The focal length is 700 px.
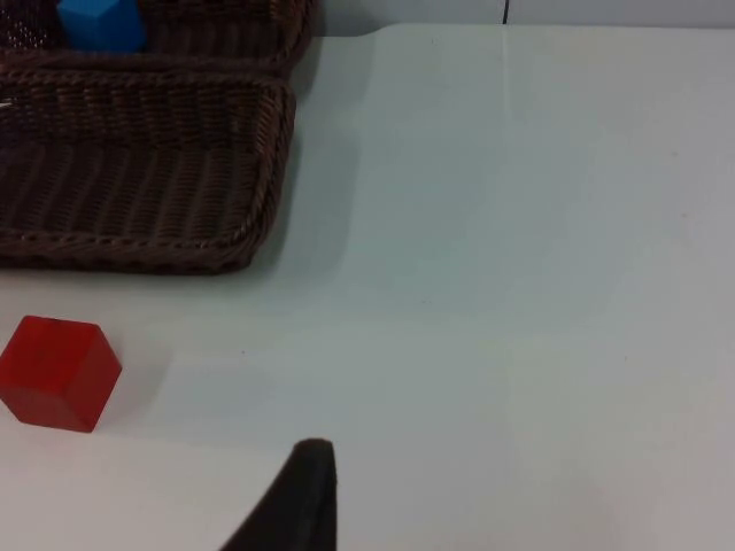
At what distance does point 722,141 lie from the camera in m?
0.590

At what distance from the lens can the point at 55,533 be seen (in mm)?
393

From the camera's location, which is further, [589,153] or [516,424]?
[589,153]

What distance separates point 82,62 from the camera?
0.572 meters

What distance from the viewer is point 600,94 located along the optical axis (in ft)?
2.086

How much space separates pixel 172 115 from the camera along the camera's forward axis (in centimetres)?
57.3

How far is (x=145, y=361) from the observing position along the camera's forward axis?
1.524 feet

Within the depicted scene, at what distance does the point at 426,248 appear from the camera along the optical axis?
0.522 m

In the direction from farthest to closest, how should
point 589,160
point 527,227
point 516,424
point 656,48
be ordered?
point 656,48 > point 589,160 > point 527,227 > point 516,424

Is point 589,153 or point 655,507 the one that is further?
point 589,153

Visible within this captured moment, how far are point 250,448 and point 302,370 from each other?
6.2cm

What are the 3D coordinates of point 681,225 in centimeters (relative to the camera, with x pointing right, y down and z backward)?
(23.6, -5.3, -52.9)

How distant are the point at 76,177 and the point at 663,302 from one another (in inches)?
17.80

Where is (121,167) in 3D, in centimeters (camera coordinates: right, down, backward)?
(-19.8, -10.4, -57.0)

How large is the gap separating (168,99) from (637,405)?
0.417m

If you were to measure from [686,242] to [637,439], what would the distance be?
175 mm

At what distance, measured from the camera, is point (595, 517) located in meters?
0.389

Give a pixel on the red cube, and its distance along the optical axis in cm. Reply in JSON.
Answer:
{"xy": [57, 372], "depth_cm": 40.3}
